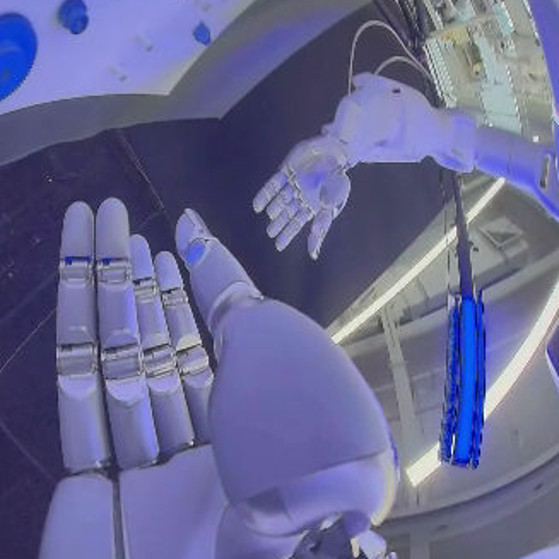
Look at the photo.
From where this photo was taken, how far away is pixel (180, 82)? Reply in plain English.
The range from the camera to pixel (180, 82) is 34.2 cm.
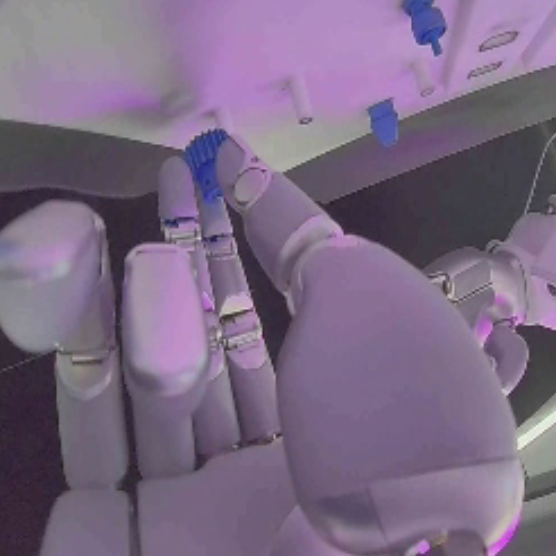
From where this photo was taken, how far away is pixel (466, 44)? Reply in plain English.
The range from the camera to pixel (466, 44) is 12.2 cm.
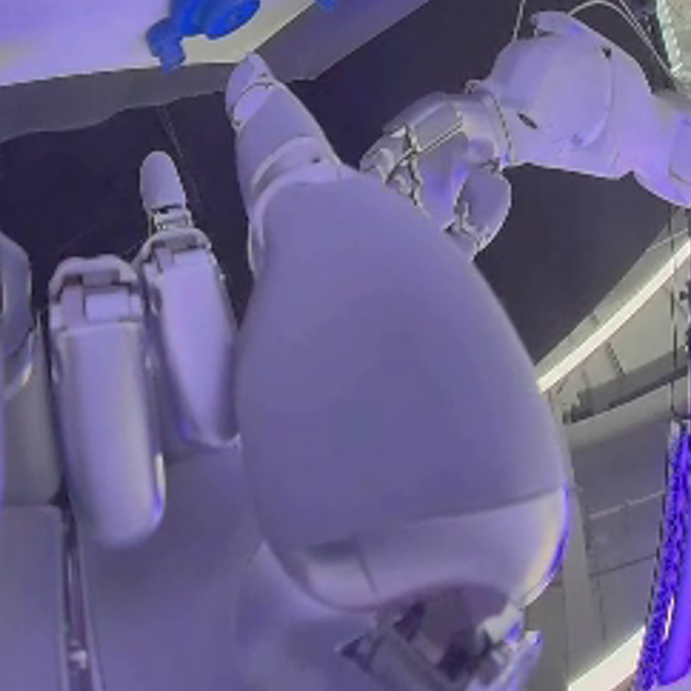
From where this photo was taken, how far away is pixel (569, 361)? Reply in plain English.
The range from the camera to pixel (569, 361) is 244.2 cm.
